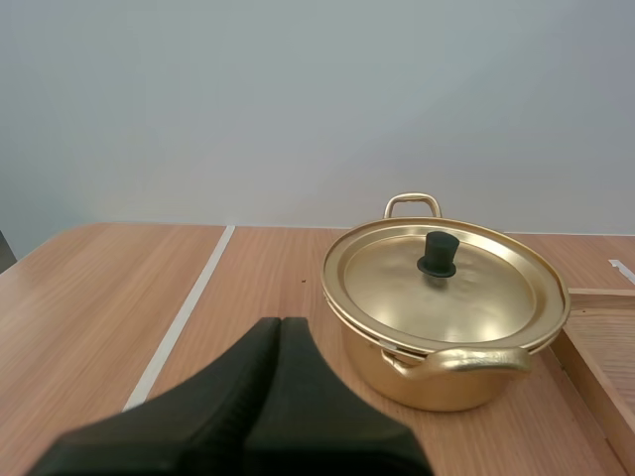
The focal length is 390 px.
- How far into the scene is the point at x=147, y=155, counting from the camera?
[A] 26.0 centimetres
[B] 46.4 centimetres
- B
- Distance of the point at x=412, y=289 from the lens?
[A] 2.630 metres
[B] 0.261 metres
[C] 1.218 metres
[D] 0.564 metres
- B
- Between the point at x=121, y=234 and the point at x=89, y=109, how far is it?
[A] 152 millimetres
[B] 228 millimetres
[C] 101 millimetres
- A
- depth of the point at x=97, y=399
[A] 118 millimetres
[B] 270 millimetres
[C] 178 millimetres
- B
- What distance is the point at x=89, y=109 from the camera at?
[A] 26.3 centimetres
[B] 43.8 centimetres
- B
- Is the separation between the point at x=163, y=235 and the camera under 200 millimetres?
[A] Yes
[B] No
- B
